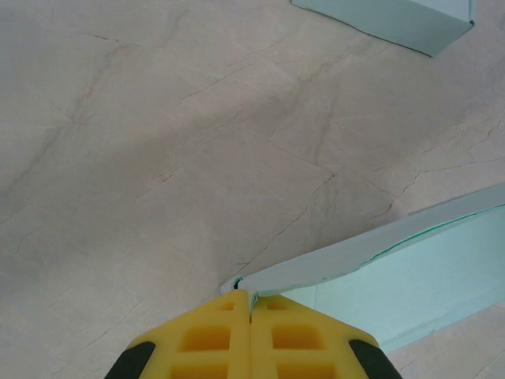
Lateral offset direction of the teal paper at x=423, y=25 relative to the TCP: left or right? right
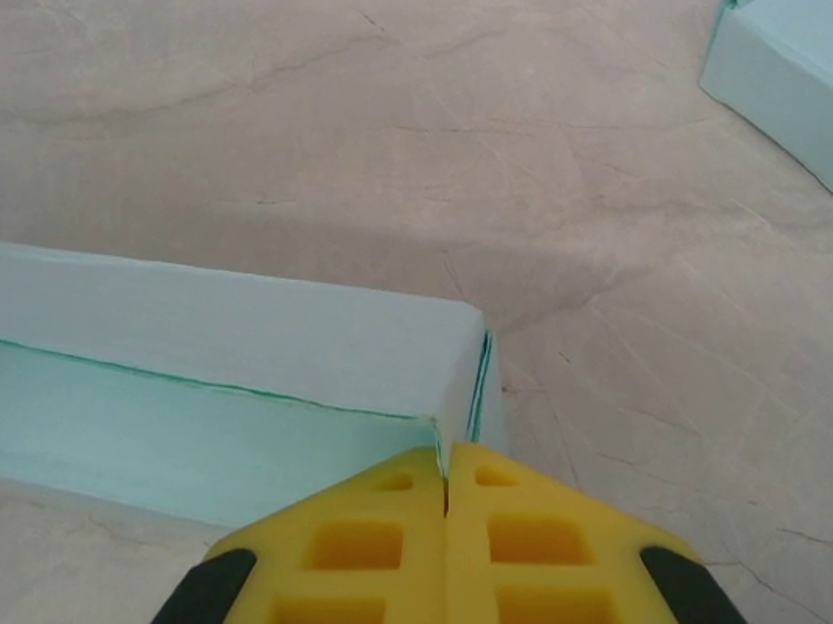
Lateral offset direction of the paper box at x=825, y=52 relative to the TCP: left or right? right
